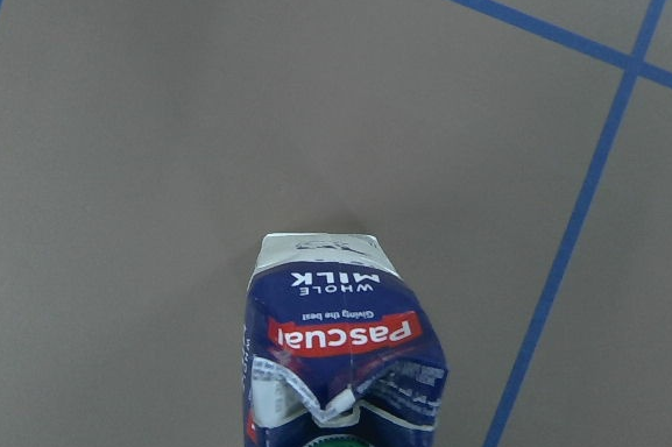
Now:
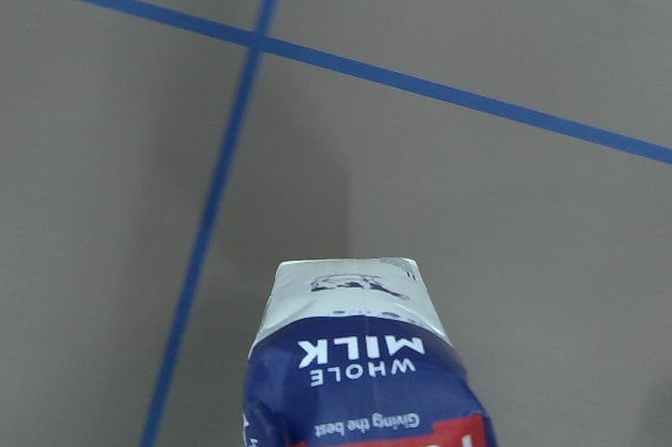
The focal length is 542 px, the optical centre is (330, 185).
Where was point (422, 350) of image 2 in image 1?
moved
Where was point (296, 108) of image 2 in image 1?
[665, 130]
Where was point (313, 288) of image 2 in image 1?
moved
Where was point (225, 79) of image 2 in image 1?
[601, 96]
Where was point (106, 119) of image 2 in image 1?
[480, 127]
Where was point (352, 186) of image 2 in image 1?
out of view
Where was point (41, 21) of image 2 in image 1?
[426, 22]
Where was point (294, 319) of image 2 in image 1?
moved
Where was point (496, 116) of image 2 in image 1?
out of view
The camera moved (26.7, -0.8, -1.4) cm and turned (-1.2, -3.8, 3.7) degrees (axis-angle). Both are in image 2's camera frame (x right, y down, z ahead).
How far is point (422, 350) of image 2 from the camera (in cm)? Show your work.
Same point in image 1: it moved, so can't triangulate
Depth by eye ≈ 17.0 cm
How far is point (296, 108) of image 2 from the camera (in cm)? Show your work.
Same point in image 1: (665, 130)
Lens distortion: small
Without the rotation = (665, 130) rotated by (1.2, 3.8, -3.7) degrees = (713, 92)
Disparity in x = 713 − 296 = 417 px
Pixels from centre = 713 − 330 = 383 px
Depth = (focal length × move right − pixels from centre × move ahead) / disparity = (542 × 26.7 − 383 × (-1.4)) / 417 = (14471.4 − (-536.2)) / 417 = 15007.6 / 417 = 36.0 cm
